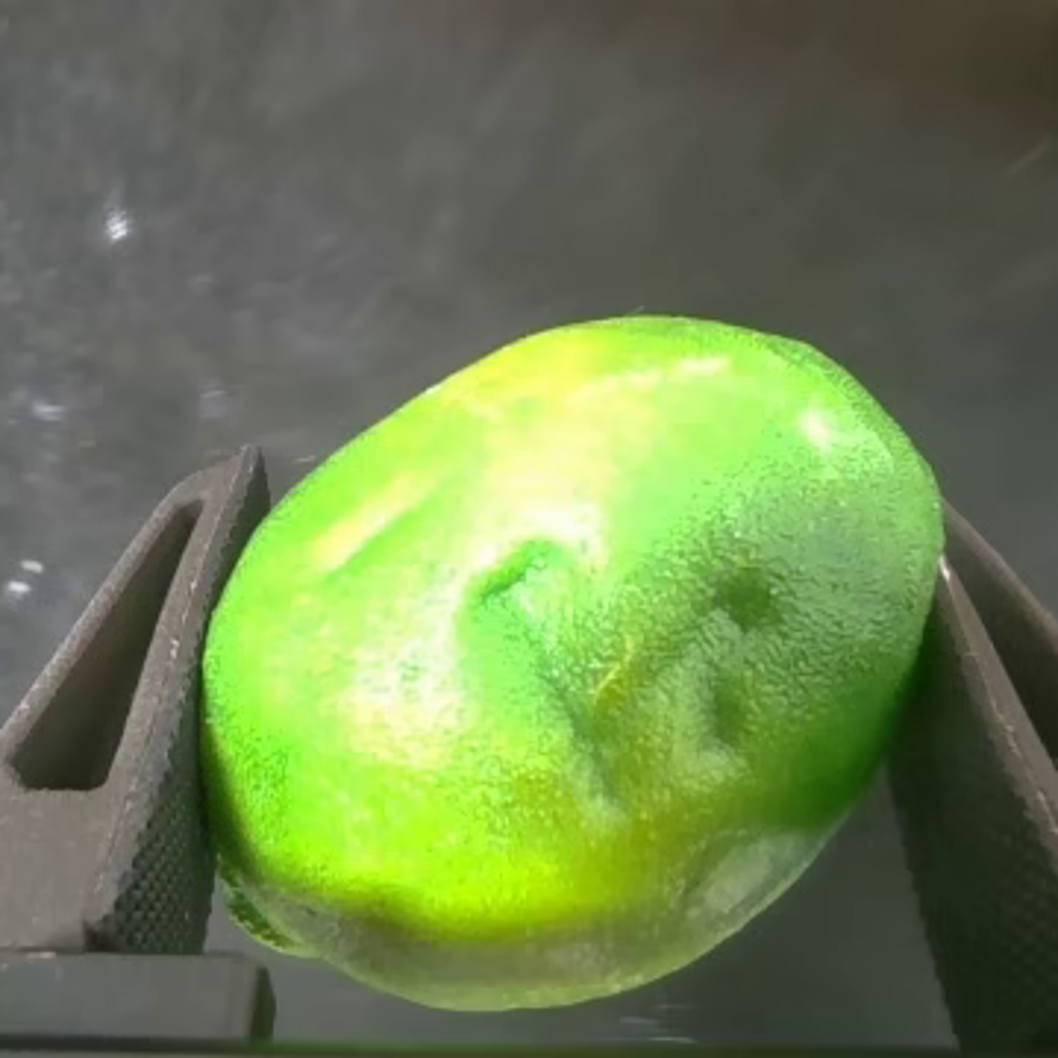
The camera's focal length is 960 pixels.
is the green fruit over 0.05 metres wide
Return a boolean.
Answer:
true
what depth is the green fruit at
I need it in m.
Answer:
0.078
